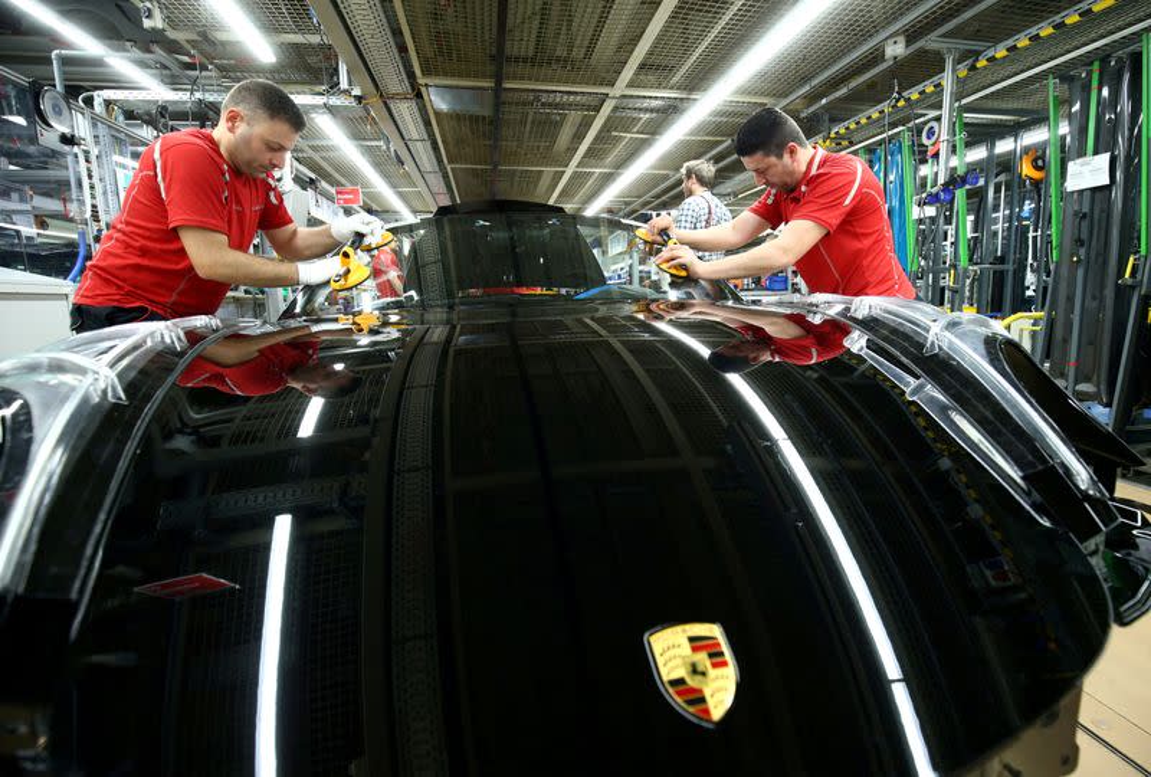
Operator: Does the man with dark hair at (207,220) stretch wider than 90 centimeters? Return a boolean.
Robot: False
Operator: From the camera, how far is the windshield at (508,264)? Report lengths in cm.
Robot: 188.9
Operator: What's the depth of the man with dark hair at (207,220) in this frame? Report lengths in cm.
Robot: 171.7
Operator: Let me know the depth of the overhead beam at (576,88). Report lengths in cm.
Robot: 471.1
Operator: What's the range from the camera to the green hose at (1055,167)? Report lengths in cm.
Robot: 385.6
